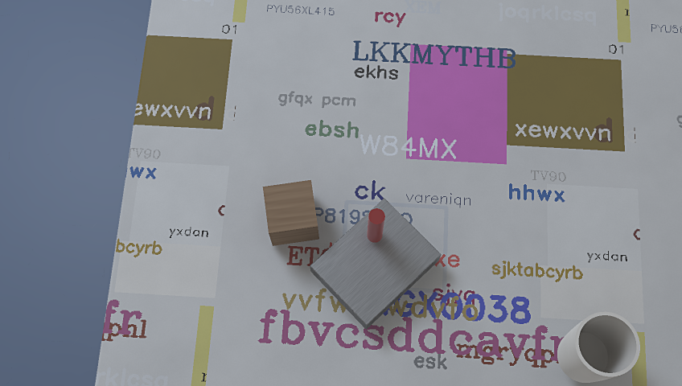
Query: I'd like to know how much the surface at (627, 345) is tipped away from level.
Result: Roughly 89°.
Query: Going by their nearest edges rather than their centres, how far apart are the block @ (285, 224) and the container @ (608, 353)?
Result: Roughly 0.19 meters.
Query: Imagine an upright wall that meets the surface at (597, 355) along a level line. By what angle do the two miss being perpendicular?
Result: Roughly 0°.
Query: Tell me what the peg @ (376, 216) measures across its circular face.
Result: Roughly 0.01 meters.
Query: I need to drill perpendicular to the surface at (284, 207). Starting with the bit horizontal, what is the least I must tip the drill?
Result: Roughly 90°.
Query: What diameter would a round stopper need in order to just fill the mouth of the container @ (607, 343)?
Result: Roughly 0.04 meters.
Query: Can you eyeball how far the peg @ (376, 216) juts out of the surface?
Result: Roughly 0.05 meters.
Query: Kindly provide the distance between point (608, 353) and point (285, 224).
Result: Roughly 0.26 meters.
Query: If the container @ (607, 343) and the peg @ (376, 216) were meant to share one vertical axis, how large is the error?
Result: Roughly 0.18 meters.
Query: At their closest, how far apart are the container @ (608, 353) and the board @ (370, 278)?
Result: Roughly 0.11 meters.
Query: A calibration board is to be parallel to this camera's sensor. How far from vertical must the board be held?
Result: Roughly 72°.
